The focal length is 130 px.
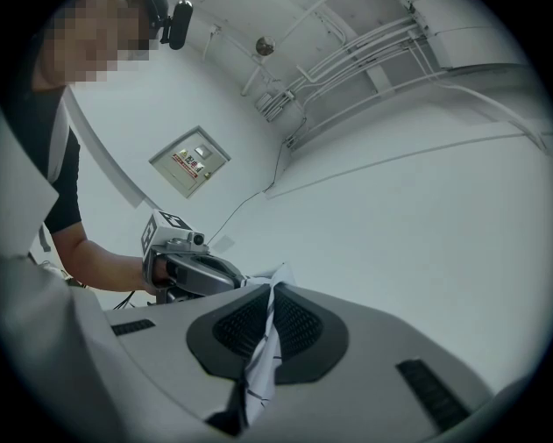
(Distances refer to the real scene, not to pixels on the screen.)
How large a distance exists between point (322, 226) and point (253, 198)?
0.830m

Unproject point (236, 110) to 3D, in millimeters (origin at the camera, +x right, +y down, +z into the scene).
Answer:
(-453, -1259, 1200)

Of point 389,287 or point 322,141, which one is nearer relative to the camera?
point 389,287

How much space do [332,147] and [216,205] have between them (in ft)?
3.663

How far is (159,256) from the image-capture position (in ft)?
0.477

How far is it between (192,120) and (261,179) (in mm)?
908

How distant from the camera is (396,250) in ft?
0.844

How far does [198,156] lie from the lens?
101.8 centimetres

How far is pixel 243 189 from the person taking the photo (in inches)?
47.75

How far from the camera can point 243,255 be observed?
76.4cm

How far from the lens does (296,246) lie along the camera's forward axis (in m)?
0.529

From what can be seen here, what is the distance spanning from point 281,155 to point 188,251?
1592 mm

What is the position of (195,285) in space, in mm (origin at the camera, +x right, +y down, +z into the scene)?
(-95, 76, 134)

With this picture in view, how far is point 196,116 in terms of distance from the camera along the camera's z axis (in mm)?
963

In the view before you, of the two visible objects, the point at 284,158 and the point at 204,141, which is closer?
the point at 204,141

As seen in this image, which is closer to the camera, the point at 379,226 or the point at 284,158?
the point at 379,226

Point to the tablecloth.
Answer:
(263,367)

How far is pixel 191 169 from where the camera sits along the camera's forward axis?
0.981m
